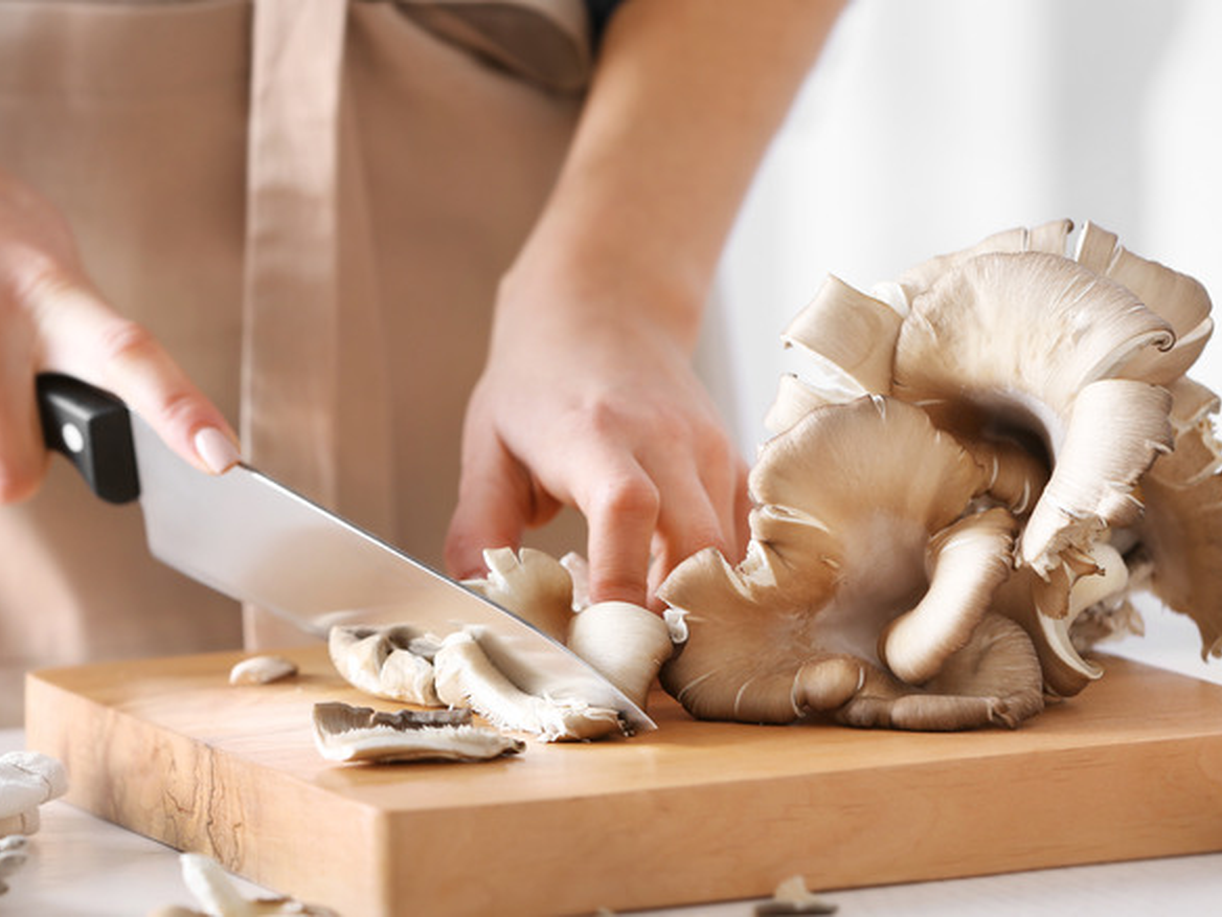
Question: What does the knife seen at x=291, y=549 measure across?
Answer: I'd put it at 43mm.

Question: Length of the sliced mushroom seen at x=404, y=735?
Answer: 62mm, roughly.

Question: Does the oyster mushroom cluster seen at x=974, y=497 have a width larger than 500mm? Return a boolean.
Answer: false

Question: From where the camera stands, is the sliced mushroom seen at x=404, y=735 or the knife seen at x=291, y=549 closer?
Answer: The nearer one is the sliced mushroom.

Question: Report the depth value at the oyster mushroom cluster seen at x=974, y=497.
Answer: Close to 814mm.

